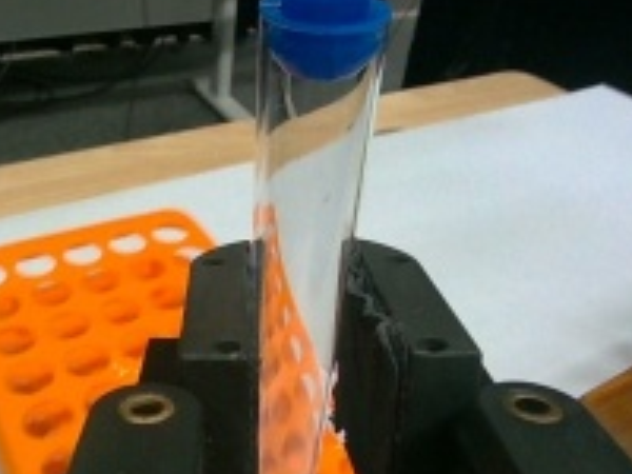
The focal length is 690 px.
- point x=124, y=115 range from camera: 1.92 m
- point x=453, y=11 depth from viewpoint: 1.59 m
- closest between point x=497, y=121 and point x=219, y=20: Point x=497, y=121
